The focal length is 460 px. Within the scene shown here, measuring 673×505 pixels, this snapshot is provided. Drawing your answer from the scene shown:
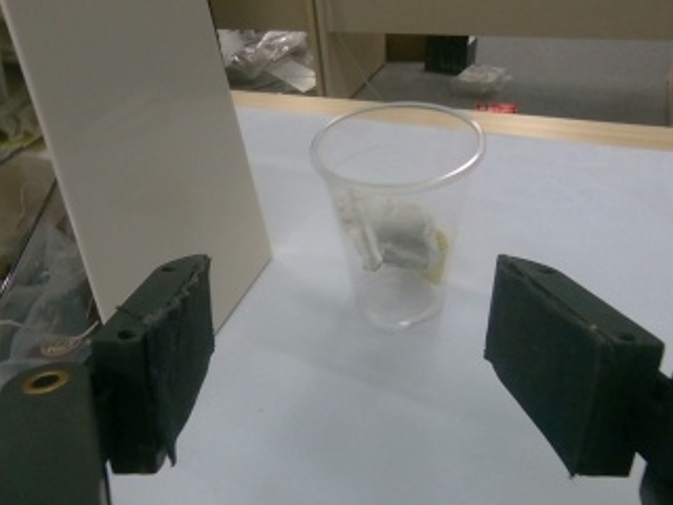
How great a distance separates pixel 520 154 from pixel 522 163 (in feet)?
0.040

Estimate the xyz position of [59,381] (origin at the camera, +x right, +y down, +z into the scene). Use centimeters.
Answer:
(-3.9, 1.8, 6.2)

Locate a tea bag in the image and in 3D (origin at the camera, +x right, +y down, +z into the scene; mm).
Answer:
[394, 240], at (24, -5, 192)

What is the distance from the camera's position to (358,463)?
0.188 meters

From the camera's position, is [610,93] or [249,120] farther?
[610,93]

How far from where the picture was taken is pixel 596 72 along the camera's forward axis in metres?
1.812

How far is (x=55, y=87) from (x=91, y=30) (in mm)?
23

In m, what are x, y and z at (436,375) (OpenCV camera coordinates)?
(0.046, 0.057, 0.214)

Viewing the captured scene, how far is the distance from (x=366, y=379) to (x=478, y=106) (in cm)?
167.3

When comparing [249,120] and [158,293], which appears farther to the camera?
[249,120]

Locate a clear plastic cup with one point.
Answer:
(400, 211)

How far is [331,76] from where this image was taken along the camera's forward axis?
170.5 centimetres

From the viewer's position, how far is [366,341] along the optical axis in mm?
231

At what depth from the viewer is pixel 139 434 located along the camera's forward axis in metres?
0.069

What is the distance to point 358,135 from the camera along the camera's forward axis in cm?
21.7

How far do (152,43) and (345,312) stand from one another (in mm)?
155

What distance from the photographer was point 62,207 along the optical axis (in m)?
0.151

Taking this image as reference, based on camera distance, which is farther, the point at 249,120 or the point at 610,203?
the point at 249,120

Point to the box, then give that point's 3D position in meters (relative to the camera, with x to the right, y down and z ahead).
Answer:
(137, 148), at (-0.075, -0.039, 0.168)

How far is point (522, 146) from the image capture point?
34.9 cm
